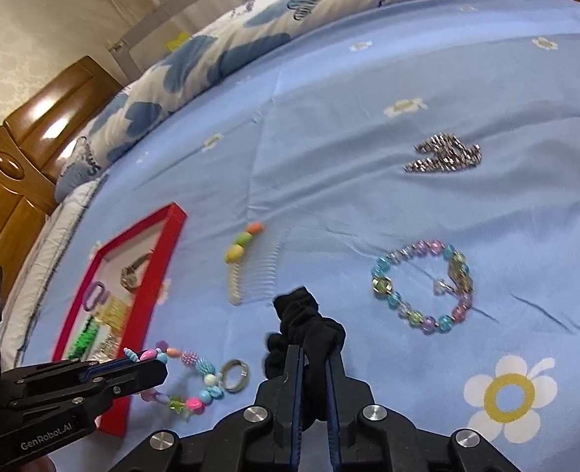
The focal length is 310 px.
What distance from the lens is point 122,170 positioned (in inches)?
31.83

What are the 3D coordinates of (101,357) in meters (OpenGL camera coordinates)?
(-0.214, -0.126, -0.273)

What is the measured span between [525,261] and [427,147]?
145 millimetres

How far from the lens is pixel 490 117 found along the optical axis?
234 millimetres

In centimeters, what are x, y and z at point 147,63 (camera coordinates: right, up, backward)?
(-86.5, 106.9, -148.8)

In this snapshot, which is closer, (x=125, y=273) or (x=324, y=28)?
(x=125, y=273)

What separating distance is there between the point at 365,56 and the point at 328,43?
21.2cm

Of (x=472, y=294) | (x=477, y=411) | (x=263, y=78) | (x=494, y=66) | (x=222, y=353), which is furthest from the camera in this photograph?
(x=263, y=78)

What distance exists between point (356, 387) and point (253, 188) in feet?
0.91

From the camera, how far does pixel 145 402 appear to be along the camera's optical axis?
0.21 m

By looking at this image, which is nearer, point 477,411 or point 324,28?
point 477,411

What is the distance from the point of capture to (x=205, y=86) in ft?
2.78

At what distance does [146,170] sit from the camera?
0.64m

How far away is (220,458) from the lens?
56 millimetres

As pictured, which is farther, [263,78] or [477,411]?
[263,78]

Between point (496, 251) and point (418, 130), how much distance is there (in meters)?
0.16

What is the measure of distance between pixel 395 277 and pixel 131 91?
115.3 cm

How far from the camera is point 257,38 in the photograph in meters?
0.73

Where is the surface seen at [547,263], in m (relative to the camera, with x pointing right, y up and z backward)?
(0.150, -0.010, -0.131)

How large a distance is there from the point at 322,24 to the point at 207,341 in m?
0.81

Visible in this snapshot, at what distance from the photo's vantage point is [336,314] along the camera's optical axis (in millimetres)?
186

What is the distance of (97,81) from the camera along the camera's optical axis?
1367 mm

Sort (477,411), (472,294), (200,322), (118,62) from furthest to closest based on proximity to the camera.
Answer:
(118,62) → (200,322) → (472,294) → (477,411)
